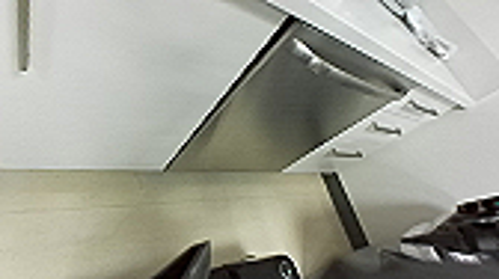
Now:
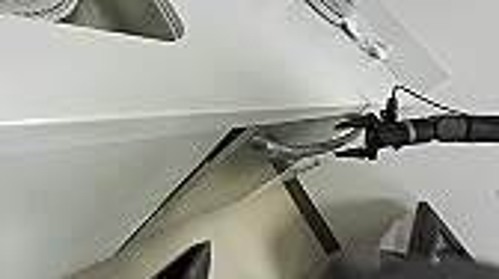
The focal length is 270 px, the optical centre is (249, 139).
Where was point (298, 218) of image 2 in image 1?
[331, 211]
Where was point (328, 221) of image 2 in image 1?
[361, 219]
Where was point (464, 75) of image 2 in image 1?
out of view
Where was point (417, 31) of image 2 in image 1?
[484, 33]
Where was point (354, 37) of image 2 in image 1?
[414, 29]
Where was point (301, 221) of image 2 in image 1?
[333, 214]
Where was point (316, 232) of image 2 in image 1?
[346, 227]
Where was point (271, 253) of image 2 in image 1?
[297, 230]
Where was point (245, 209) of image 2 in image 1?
[280, 185]
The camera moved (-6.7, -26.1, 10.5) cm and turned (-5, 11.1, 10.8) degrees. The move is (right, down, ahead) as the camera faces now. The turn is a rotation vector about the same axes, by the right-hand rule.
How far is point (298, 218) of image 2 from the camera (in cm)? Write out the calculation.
In image 1: (331, 211)
Lens distortion: small
Corrected for the turn = (331, 211) rotated by (5, -11.1, -10.8) degrees = (285, 173)
Disparity in y = 173 − 218 = -45 px
Pixels from centre = 173 − 139 = 34 px
Depth = (focal length × move down − pixels from centre × move ahead) ÷ disparity = (270 × (-26.1) − 34 × 10.5) ÷ (-45) = (-7047 − 357) ÷ (-45) = -7404 ÷ (-45) = 164.5 cm
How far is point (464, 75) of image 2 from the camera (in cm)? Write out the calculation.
In image 1: out of view, so can't triangulate
Depth by eye ≈ 113.7 cm
